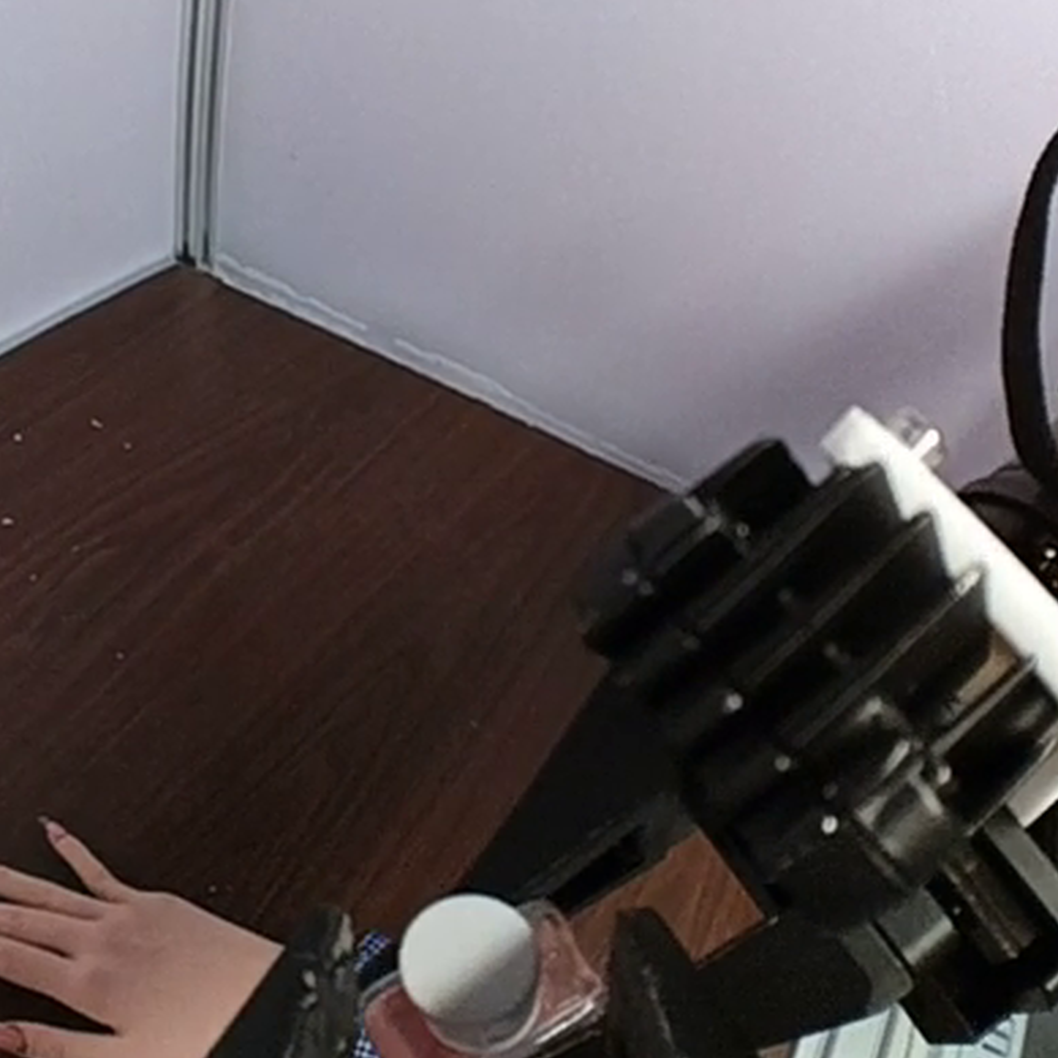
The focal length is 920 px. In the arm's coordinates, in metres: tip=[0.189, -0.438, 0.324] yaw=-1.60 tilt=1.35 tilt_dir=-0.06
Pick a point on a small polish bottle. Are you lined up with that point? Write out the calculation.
Small polish bottle: pixel (496, 980)
Going straight down, the gripper lands at: (485, 951)
Gap right in the picture ≈ 0.002 m
Gap up in the picture ≈ -0.002 m
Picture right, in the arm's axes = (cos(yaw), sin(yaw)) = (cos(-1.60), sin(-1.60)) = (-0.029, -1.000)
Picture up, in the arm's axes = (-sin(yaw), cos(yaw)) = (1.000, -0.029)
Move = gap right · picture right + gap up · picture up = 0.002 · (-0.029, -1.000) + (-0.002) · (1.000, -0.029) = (-0.002, -0.002) m
Goal = tip + move = (0.189, -0.438) + (-0.002, -0.002) = (0.187, -0.440) m
Distance to move = √((-0.002)² + (-0.002)²) = 0.003 m
Lined up (within 0.02 m)? 0.003 < 0.02, so yes
